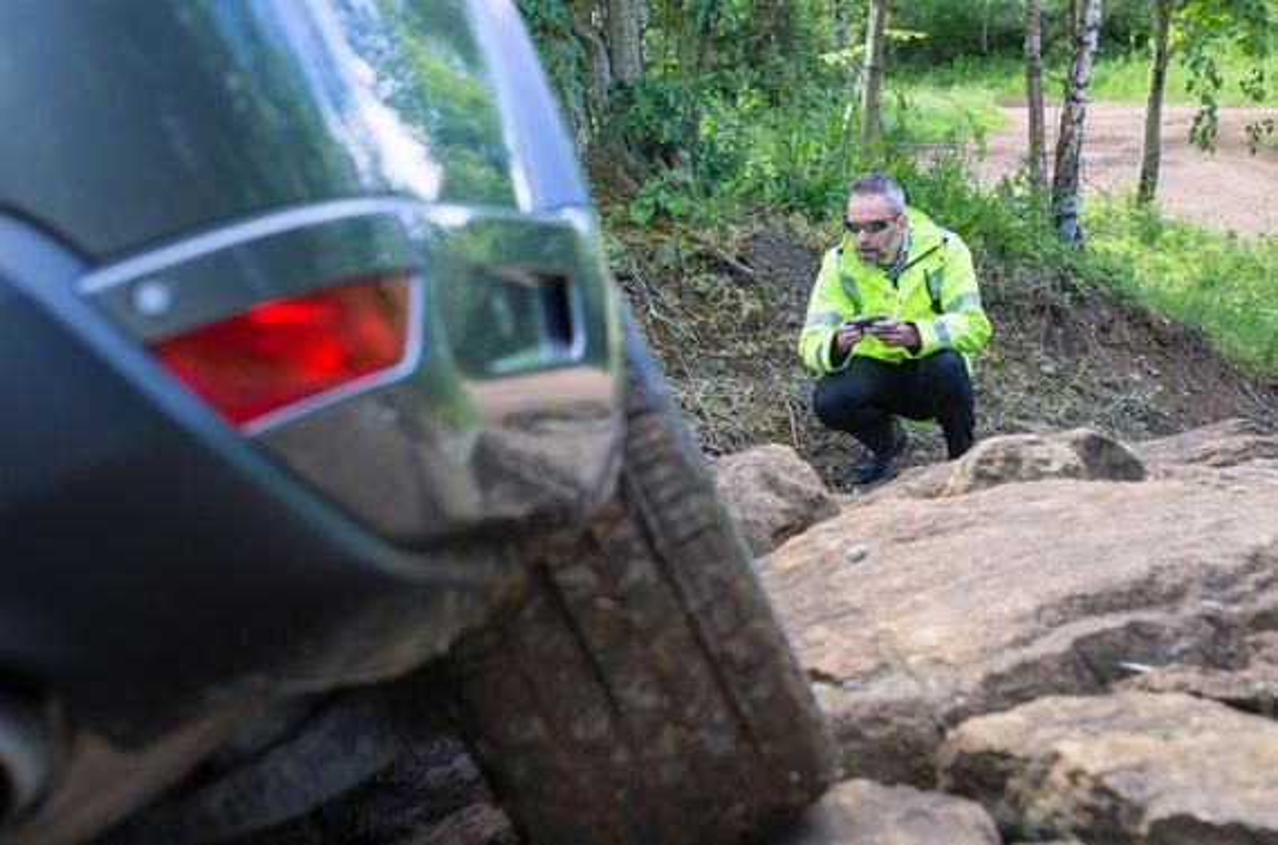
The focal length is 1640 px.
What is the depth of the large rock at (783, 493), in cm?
429.3
